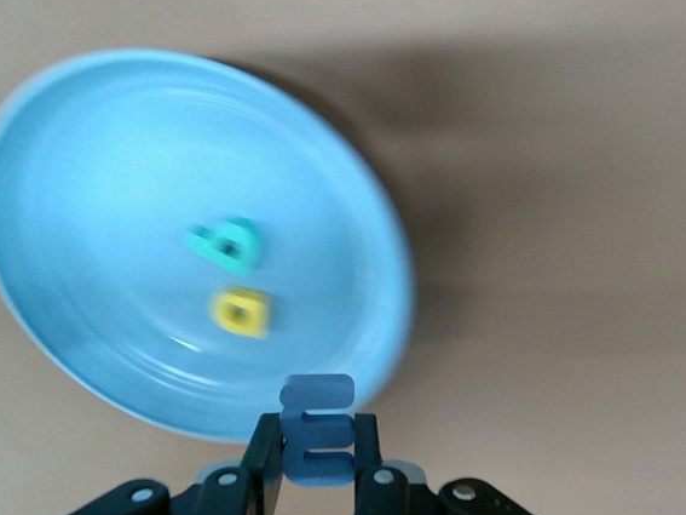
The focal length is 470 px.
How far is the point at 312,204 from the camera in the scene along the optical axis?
7.99 inches

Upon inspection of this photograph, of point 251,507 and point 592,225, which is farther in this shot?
point 592,225

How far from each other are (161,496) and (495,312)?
0.165 meters

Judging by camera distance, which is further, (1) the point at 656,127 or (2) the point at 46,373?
(2) the point at 46,373

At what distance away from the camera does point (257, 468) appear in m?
0.124

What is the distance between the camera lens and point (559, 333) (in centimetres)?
22.4

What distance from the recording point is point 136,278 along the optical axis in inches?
9.32

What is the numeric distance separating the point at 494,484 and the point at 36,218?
0.941ft

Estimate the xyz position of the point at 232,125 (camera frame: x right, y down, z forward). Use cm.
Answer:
(-4.5, -5.4, 19.2)

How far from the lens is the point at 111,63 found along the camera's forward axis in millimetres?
171

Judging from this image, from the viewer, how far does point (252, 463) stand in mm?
126

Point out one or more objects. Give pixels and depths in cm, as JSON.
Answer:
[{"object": "blue plate", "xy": [102, 184], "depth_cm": 21.5}]

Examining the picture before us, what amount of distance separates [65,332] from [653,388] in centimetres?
30.3

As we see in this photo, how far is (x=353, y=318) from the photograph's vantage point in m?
0.224

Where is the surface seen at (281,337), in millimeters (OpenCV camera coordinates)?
(-32, 41, 240)

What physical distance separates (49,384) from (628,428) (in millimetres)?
339

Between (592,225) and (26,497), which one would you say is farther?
(26,497)

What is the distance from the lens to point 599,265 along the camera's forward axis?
0.205 meters
